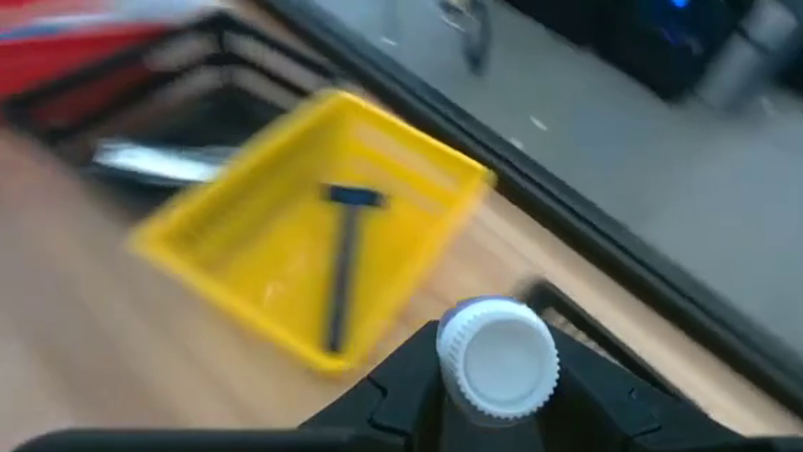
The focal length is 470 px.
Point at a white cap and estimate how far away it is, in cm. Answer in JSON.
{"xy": [495, 342], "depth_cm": 8.4}
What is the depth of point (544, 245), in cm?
32.7
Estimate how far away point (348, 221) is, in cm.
28.6
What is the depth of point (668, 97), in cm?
208.4
